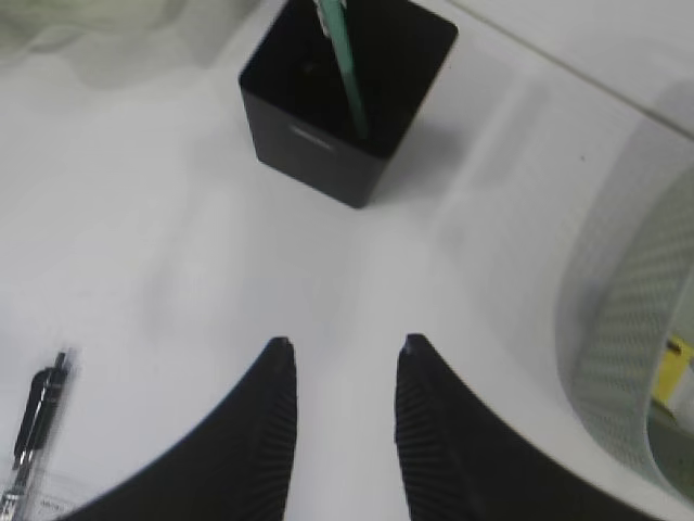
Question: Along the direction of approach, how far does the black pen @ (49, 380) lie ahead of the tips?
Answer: 5 inches

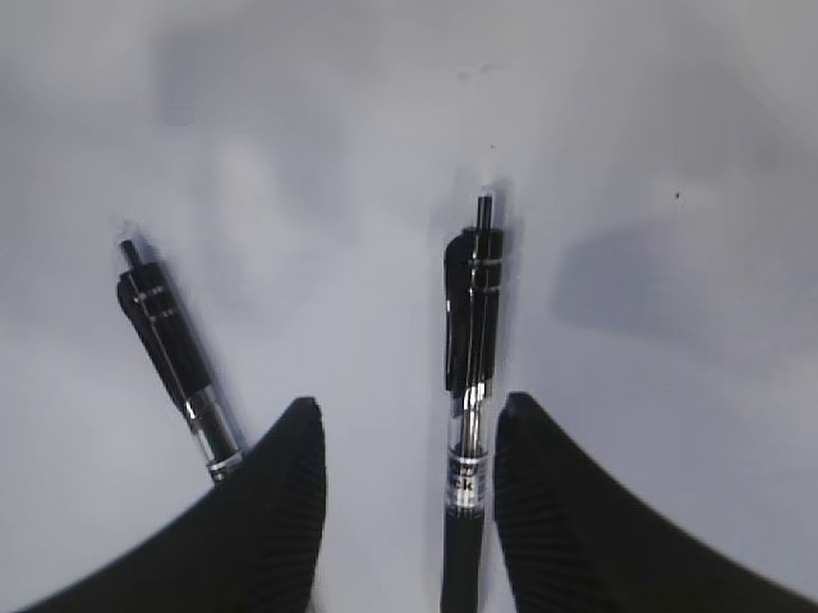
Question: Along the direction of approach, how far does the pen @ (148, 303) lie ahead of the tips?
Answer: 3 inches

